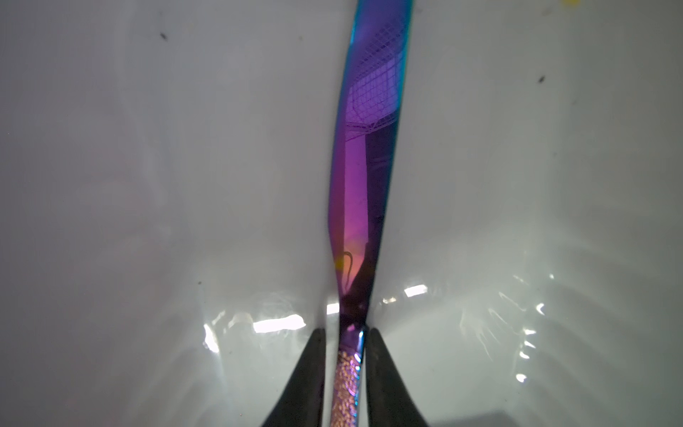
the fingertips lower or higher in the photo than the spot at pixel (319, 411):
higher
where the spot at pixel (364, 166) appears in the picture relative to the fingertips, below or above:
above
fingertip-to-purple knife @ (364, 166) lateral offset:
right: 0.7 cm
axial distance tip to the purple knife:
0.7 cm
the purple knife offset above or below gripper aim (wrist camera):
up: 6.5 cm
